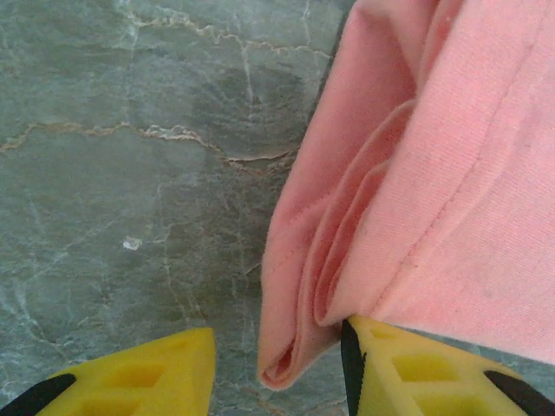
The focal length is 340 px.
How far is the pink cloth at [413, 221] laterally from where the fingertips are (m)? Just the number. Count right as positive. 0.037
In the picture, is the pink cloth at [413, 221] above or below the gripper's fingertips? above
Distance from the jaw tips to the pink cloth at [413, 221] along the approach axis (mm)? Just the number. 14
